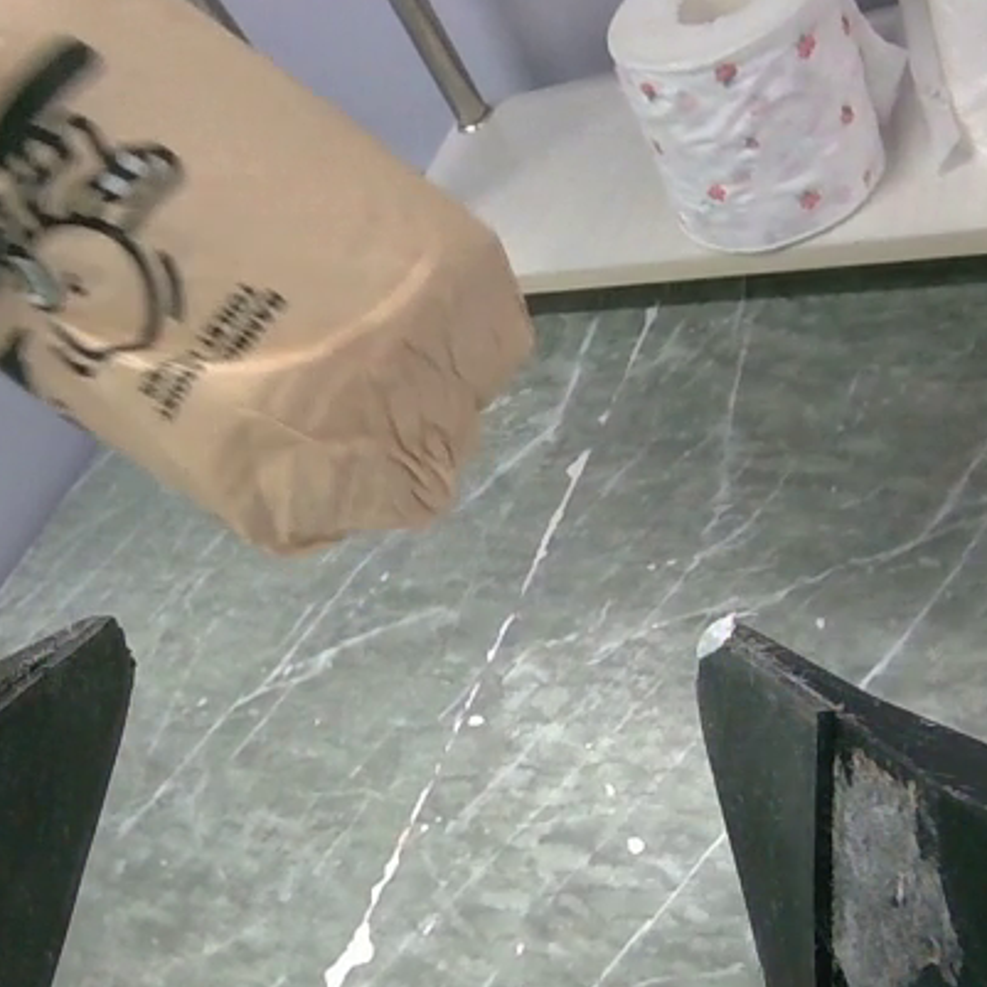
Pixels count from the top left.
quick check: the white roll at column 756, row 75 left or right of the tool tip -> right
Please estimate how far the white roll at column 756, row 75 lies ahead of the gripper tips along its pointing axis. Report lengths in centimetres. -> 34.0 cm
